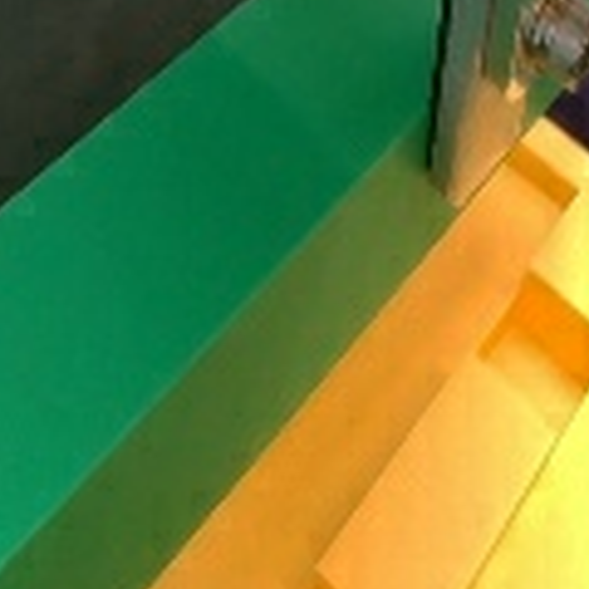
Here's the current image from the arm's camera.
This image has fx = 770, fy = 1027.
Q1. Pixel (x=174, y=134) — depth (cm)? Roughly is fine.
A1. 12 cm

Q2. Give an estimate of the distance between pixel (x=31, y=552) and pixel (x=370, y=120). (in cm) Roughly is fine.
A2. 7 cm

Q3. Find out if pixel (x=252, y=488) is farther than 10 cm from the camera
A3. yes

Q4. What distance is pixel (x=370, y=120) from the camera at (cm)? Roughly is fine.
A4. 12 cm

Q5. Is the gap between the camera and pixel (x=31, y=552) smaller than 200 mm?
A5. yes

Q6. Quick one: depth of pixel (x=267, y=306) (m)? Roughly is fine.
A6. 0.12 m

